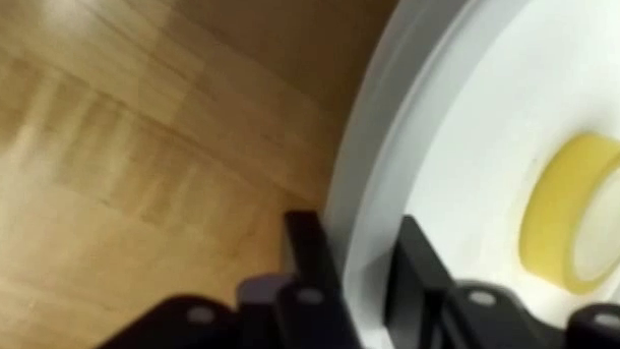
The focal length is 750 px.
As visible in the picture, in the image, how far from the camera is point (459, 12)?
0.487ft

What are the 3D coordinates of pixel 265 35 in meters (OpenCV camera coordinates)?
(-0.012, -0.037, 0.201)

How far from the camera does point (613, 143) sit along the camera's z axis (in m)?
0.22

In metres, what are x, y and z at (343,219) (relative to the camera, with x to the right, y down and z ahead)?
(0.006, 0.009, 0.154)

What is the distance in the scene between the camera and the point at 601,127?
0.23 metres

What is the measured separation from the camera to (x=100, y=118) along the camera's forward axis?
18.2 cm

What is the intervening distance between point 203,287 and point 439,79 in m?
0.10

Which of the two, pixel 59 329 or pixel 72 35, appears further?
pixel 59 329

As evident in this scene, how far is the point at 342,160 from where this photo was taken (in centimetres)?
15.6

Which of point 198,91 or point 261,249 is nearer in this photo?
point 198,91

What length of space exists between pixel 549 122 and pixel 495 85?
0.03 m

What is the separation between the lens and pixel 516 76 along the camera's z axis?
199 millimetres

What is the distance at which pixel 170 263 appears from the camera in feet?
0.69

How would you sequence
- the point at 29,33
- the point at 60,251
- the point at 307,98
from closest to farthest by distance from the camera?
the point at 29,33 < the point at 60,251 < the point at 307,98

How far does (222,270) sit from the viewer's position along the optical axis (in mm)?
221

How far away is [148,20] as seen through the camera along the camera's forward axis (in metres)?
0.18

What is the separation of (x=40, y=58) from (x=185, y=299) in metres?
0.08

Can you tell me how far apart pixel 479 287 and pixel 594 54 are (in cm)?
10.4

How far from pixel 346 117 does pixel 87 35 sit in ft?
0.28

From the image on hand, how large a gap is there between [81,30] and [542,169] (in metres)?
0.13

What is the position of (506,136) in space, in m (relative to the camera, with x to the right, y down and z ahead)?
(0.052, -0.010, 0.207)

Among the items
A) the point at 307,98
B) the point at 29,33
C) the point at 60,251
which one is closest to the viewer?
the point at 29,33

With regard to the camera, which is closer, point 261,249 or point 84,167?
point 84,167
